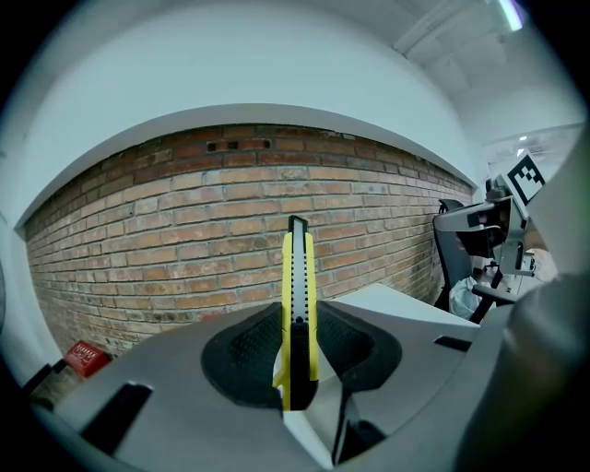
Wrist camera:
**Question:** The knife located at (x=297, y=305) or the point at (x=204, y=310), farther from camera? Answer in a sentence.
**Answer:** My answer is the point at (x=204, y=310).

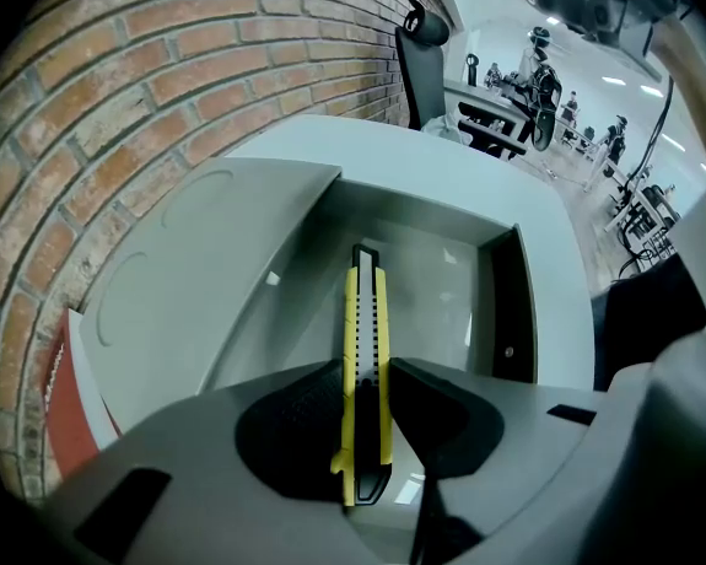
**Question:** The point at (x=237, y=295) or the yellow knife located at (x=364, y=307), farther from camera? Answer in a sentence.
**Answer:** My answer is the yellow knife located at (x=364, y=307).

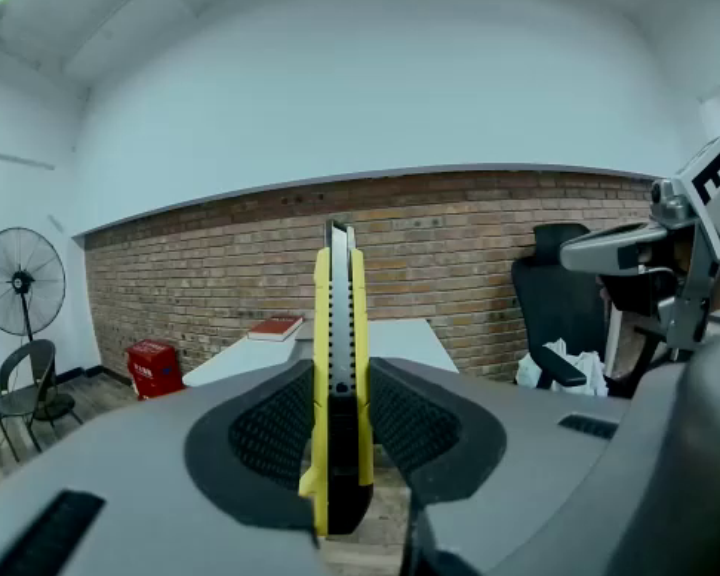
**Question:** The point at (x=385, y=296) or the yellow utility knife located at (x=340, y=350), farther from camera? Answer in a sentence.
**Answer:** My answer is the point at (x=385, y=296).

